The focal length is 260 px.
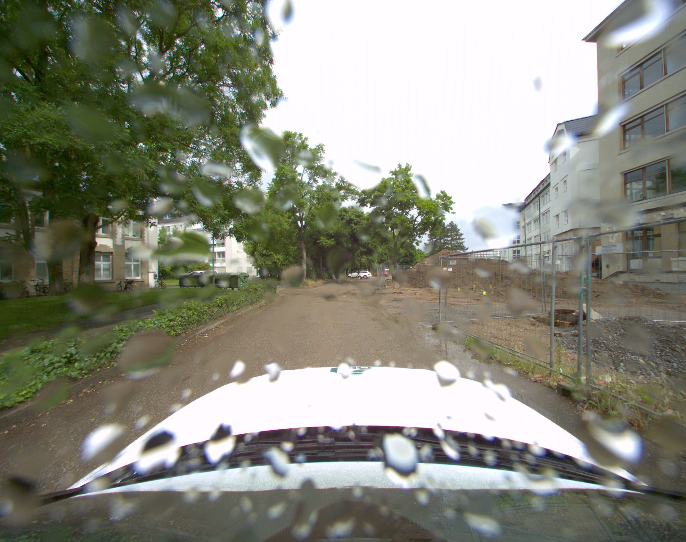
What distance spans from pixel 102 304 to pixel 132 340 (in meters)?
8.69

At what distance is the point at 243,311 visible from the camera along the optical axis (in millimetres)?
9395

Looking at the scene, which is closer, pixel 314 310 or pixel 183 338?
pixel 183 338

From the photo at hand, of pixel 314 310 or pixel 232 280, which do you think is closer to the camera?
pixel 314 310

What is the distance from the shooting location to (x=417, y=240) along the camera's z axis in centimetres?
2843

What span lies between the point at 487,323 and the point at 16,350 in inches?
417

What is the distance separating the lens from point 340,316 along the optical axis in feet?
30.5

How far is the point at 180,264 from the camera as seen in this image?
38691 millimetres

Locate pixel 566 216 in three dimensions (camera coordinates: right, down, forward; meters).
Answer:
(28.53, -6.83, 33.51)

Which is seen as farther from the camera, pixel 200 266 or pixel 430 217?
pixel 200 266

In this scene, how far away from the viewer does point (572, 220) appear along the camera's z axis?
1233 inches

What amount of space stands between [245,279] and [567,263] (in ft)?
130

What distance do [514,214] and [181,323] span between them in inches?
3328

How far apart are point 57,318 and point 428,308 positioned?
13.3 m

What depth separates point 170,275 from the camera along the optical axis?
125 feet

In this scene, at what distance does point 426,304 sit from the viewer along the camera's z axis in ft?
42.0

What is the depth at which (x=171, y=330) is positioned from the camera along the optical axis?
5.41 meters

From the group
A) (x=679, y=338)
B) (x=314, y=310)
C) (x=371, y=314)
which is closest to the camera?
(x=679, y=338)

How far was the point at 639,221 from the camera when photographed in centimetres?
1905

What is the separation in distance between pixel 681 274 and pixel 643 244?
3057mm

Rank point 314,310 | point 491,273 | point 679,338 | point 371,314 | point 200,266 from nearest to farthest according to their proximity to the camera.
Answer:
1. point 679,338
2. point 371,314
3. point 314,310
4. point 491,273
5. point 200,266

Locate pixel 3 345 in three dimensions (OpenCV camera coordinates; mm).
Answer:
(-6950, 1513, 5175)

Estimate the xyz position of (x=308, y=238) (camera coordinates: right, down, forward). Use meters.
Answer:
(-4.19, -3.33, 27.78)
